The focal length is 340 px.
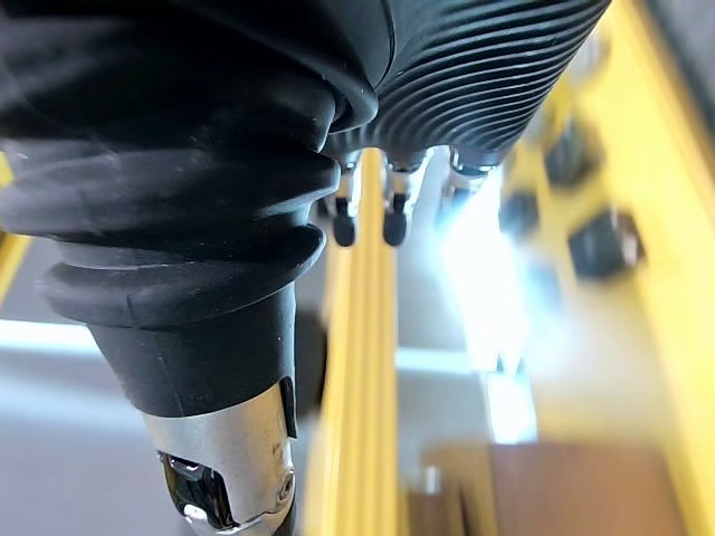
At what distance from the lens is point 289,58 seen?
4.8 cm

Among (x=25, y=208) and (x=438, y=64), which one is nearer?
(x=25, y=208)

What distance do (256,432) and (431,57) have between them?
9.0 cm

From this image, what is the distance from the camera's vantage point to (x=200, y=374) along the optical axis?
0.220ft

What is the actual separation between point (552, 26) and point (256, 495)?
0.13 metres

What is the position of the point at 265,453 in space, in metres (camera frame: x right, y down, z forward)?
(-0.021, 0.043, 0.084)

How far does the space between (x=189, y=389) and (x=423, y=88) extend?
0.08m

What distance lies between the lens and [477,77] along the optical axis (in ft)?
0.25

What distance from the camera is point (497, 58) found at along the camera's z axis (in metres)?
0.07

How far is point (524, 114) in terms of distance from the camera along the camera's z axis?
0.09 meters

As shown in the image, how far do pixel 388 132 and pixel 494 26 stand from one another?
3.6 centimetres

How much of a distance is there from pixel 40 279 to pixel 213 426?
4.3cm

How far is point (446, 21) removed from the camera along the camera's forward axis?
6.2cm

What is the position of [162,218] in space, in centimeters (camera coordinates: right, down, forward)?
(-2.6, -0.9, 4.9)

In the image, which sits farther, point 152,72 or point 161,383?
point 161,383

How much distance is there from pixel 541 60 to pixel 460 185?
0.07 metres

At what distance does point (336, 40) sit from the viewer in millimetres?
49

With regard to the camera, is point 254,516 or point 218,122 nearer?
point 218,122

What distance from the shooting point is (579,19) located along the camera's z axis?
6.8 cm

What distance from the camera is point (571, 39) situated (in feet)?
0.24

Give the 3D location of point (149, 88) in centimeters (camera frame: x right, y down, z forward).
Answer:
(-2.4, -2.4, 4.2)
